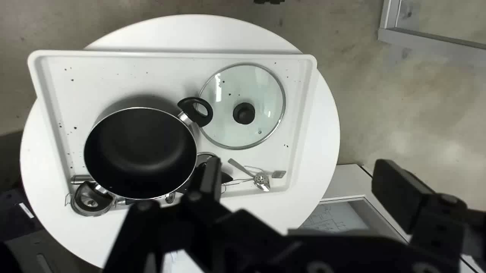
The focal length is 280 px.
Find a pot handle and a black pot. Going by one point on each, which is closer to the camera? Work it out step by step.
Pot handle: at (196, 112), depth ≈ 60.7 cm
Black pot: at (140, 152), depth ≈ 74.3 cm
Comparison: 60.7 < 74.3
Closer: pot handle
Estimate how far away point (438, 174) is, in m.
2.182
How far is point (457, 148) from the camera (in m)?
2.094
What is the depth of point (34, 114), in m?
0.643
